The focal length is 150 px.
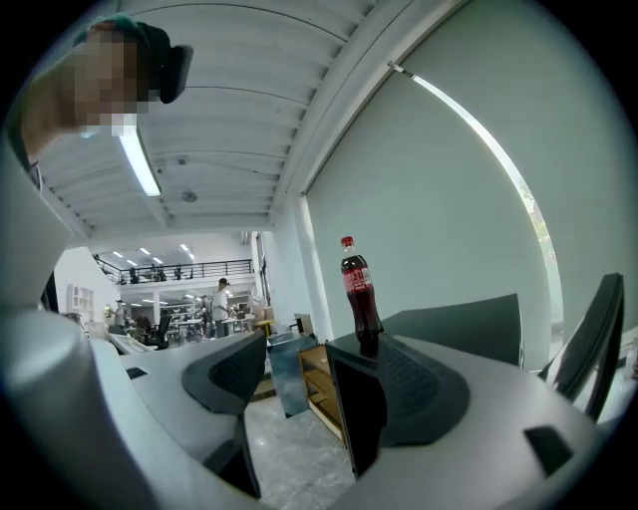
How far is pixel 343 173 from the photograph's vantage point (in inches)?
54.77

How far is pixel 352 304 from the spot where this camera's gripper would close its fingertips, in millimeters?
230

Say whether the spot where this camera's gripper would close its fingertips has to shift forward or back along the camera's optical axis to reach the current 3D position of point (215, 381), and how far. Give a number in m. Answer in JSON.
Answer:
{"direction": "back", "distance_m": 0.063}

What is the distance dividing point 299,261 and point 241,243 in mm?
3563

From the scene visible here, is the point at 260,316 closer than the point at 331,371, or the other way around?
the point at 331,371

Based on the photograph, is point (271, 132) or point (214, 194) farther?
point (214, 194)

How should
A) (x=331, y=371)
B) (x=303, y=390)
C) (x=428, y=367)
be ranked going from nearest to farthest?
1. (x=428, y=367)
2. (x=331, y=371)
3. (x=303, y=390)

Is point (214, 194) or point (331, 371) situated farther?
point (214, 194)

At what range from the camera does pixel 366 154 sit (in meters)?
1.117

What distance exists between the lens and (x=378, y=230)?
110.4 centimetres

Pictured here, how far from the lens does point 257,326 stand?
124.61 inches

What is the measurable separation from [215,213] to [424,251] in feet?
10.466

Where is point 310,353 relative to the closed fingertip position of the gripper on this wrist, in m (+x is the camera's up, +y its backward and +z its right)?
(-0.882, -1.218, -0.083)

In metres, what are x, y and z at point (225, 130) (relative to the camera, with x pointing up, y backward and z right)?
(1.389, -1.204, -1.031)

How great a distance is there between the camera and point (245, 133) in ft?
4.367

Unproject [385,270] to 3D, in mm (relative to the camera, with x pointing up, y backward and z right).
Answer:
(-98, -1068, 487)

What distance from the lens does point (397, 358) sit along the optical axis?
0.199ft

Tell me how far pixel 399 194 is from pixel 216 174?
2.255 metres

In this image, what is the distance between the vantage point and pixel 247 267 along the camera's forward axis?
4.545 meters

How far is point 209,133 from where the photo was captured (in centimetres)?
115.4

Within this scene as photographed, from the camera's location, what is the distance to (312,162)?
163.4 cm

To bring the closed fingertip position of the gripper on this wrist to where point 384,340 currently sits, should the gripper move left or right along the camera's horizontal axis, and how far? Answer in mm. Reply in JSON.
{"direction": "right", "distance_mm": 43}

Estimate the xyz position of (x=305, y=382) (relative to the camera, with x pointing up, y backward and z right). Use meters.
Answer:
(-1.286, -1.290, -0.147)

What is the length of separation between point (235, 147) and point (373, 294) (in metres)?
2.138

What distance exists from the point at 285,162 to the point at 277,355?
7.712 feet

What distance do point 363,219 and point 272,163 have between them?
1.564m

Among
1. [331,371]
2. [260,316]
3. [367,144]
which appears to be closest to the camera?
[331,371]
